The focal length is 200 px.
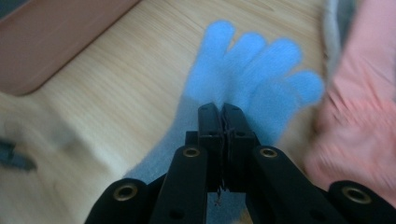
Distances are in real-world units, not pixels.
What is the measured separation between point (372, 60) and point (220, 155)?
15.1cm

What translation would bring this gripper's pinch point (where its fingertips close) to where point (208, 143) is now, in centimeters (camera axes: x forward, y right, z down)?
(-3.1, -0.4, 0.6)

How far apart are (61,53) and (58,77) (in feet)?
0.087

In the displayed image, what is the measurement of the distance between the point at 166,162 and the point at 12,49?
0.163 metres

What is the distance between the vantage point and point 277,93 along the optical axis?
0.585 ft

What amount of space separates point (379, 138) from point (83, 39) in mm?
277

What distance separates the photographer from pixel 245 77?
191mm

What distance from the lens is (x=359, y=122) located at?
0.465 feet

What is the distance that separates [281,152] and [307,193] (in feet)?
0.068

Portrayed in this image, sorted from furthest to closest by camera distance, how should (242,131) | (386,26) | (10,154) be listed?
1. (386,26)
2. (10,154)
3. (242,131)

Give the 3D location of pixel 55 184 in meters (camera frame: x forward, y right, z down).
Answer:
(0.177, -0.125, 0.064)

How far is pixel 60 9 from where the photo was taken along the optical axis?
0.601ft

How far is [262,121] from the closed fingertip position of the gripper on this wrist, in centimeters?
7.7

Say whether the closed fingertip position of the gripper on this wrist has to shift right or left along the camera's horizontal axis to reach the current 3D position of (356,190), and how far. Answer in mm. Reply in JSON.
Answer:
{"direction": "right", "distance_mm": 37}

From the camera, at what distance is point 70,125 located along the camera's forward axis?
7.77 inches

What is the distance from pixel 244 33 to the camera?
0.734ft

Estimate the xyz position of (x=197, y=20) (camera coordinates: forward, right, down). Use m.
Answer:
(0.238, 0.000, -0.108)

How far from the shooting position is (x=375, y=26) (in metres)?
0.156

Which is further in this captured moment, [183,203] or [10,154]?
[10,154]

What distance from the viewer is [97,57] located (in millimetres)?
226

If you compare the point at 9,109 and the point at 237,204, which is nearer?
the point at 237,204

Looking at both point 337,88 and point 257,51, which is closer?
point 337,88

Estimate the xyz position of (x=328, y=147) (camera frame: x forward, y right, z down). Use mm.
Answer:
(133, 86, 24)

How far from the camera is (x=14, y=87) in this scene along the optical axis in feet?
0.651

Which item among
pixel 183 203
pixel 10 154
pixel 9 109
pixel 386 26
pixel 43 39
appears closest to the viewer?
pixel 183 203

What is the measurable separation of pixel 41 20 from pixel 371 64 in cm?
27.1

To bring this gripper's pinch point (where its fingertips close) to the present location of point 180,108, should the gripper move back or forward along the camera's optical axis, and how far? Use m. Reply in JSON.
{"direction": "forward", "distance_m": 0.084}
